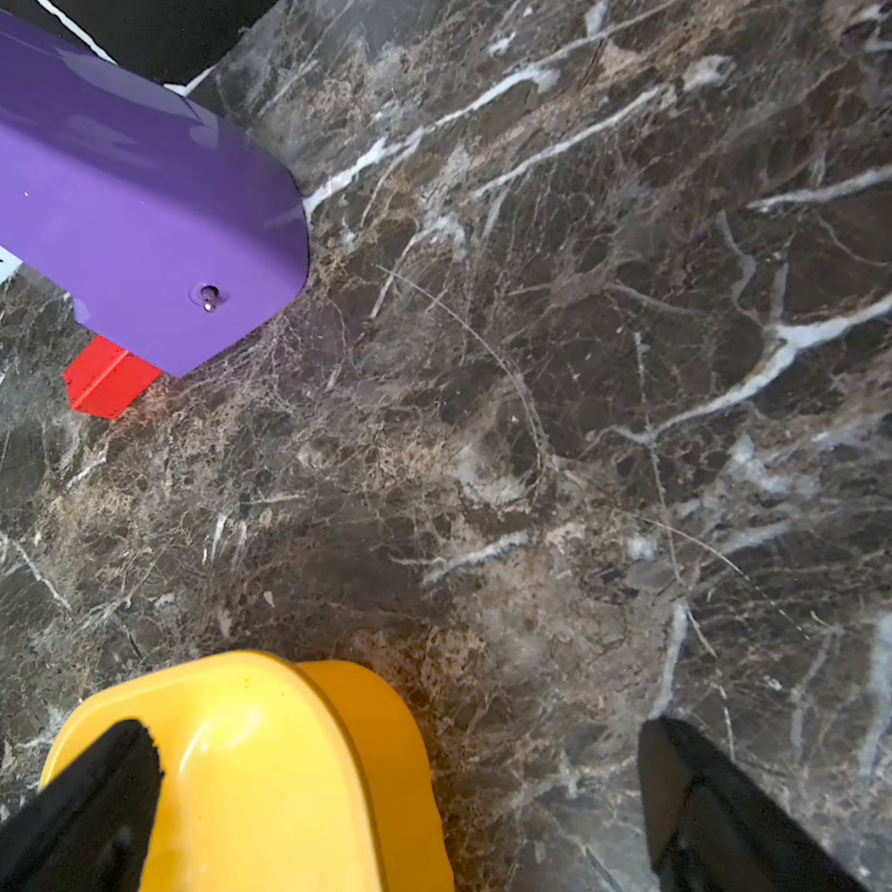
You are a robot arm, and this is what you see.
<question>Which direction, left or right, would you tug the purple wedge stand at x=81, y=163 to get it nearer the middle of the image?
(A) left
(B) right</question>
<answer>B</answer>
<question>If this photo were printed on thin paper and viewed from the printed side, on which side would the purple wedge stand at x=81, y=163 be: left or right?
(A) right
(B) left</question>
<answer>B</answer>
